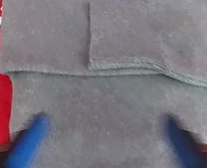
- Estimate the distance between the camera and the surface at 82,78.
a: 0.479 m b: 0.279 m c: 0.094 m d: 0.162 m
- d
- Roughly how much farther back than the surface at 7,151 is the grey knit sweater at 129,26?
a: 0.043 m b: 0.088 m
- b
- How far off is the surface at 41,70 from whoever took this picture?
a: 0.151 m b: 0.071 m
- a
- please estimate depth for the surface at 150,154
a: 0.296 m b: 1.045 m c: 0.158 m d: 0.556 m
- c
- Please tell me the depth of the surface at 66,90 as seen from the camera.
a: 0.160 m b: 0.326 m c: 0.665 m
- a
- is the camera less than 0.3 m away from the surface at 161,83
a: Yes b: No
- a
